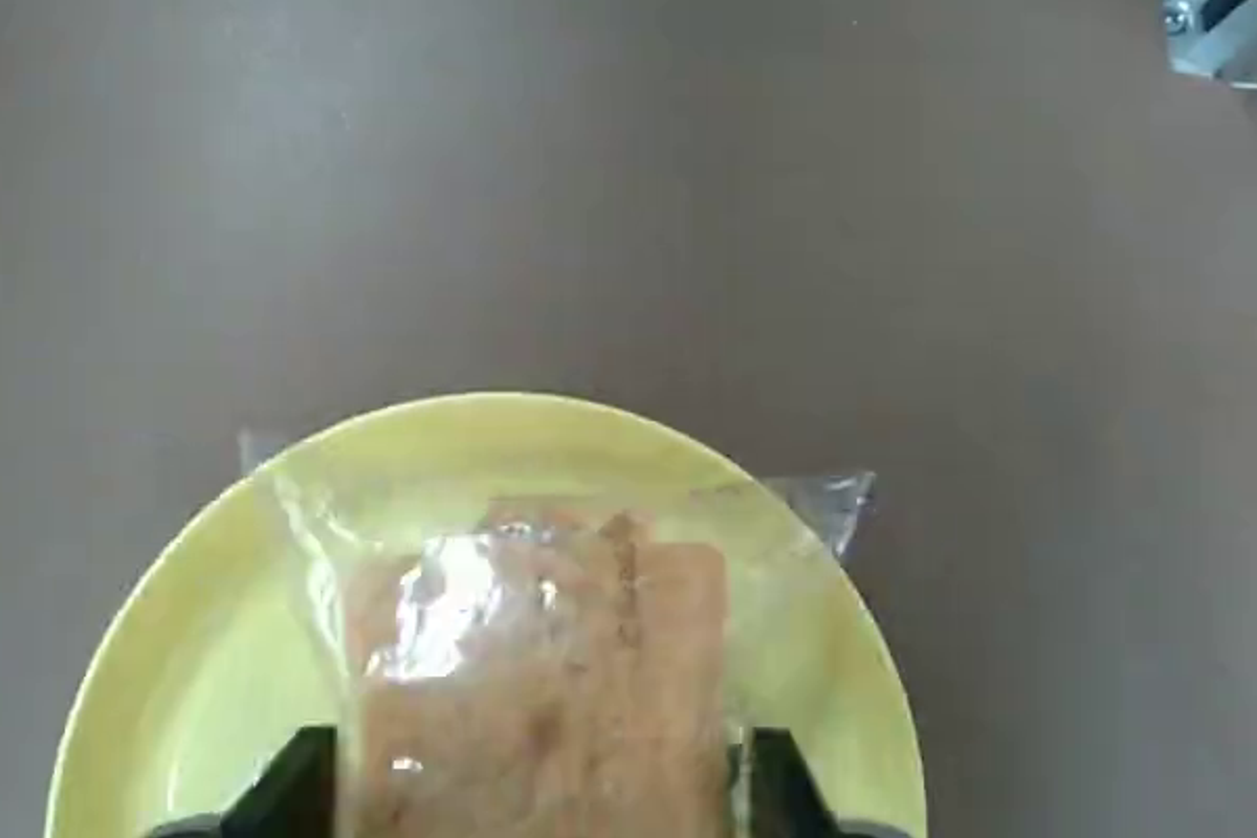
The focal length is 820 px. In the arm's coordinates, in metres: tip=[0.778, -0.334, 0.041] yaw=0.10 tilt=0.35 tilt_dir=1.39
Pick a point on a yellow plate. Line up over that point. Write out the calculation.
Yellow plate: pixel (170, 665)
Going straight down, the gripper lands at: (549, 750)
Gap right in the image ≈ -0.084 m
Gap up in the image ≈ 0.015 m
Image right, in the arm's axes = (cos(yaw), sin(yaw)) = (cos(0.10), sin(0.10)) = (0.995, 0.100)
Image up, in the arm's axes = (-sin(yaw), cos(yaw)) = (-0.100, 0.995)
Move = gap right × image right + gap up × image up = -0.084 × (0.995, 0.100) + 0.015 × (-0.100, 0.995) = (-0.085, 0.007) m
Target = tip + move = (0.778, -0.334) + (-0.085, 0.007) = (0.693, -0.327) m
Length of the move = √((-0.085)² + 0.007²) = 0.085 m
Lined up before moving (within 0.02 m)? 0.085 ≥ 0.02, so no
